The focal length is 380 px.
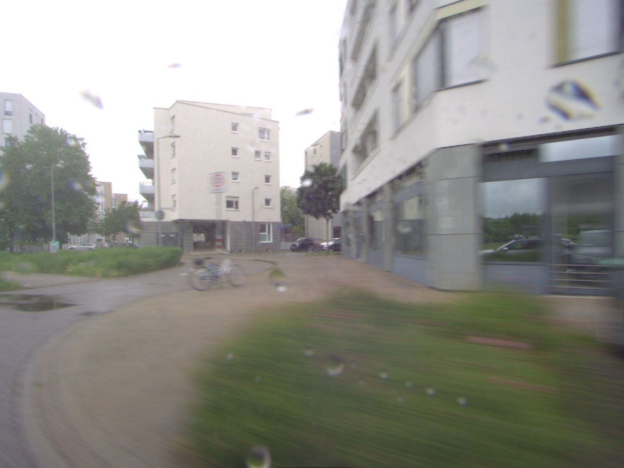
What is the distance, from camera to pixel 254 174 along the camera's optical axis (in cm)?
4625

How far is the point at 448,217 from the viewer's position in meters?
9.05

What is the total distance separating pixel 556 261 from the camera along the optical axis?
8091 millimetres

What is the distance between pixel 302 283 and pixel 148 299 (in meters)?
4.35

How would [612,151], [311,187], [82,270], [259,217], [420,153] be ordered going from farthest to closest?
[259,217] → [311,187] → [82,270] → [420,153] → [612,151]

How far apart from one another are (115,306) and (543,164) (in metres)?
10.1

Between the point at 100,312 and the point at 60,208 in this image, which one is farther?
the point at 60,208

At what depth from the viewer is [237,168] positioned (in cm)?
4497

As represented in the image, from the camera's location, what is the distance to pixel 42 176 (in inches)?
1867

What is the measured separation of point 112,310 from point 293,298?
4019 millimetres

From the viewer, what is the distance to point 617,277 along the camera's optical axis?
4.25 meters

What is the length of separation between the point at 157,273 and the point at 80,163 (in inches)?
1553

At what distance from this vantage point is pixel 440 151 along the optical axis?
9.18 m

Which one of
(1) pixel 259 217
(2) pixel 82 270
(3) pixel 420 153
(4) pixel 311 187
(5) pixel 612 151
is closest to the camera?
(5) pixel 612 151

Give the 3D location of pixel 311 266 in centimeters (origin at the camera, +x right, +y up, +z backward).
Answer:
(-1, -155, -1879)

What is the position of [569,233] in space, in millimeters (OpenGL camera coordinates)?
(5402, 3, -7982)

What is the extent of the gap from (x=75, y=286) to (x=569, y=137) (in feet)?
48.1

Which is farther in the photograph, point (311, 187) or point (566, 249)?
point (311, 187)

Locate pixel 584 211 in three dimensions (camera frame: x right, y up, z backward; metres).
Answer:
(5.62, 0.45, -7.88)

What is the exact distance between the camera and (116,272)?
16.2 meters

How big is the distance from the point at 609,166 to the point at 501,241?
7.93ft

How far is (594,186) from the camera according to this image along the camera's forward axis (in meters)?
7.75

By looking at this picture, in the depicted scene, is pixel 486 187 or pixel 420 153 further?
pixel 420 153
